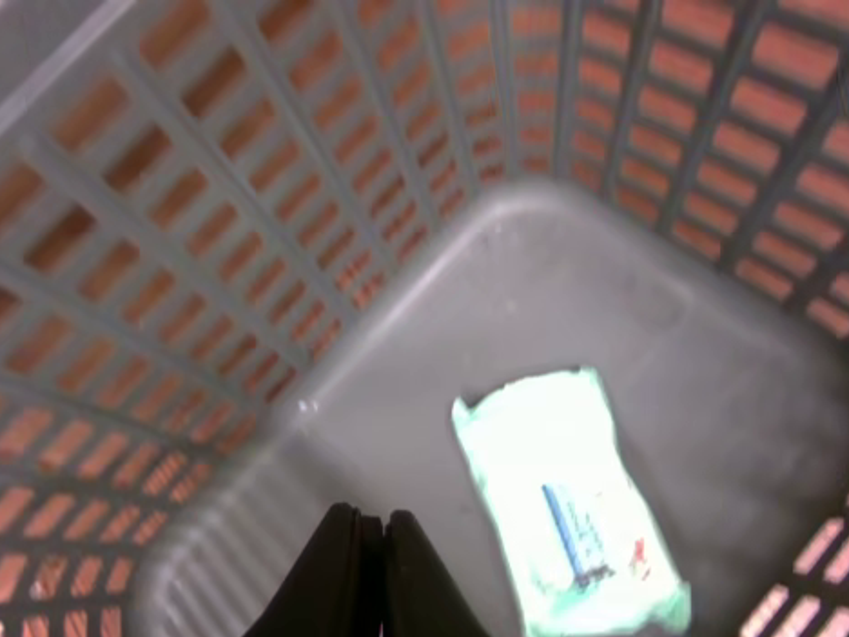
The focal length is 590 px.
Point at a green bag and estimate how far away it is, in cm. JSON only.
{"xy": [599, 583], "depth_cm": 27.3}
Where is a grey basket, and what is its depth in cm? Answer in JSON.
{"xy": [140, 343], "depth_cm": 24.0}
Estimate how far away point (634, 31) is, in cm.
22.5
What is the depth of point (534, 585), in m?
0.281
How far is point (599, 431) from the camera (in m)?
0.297
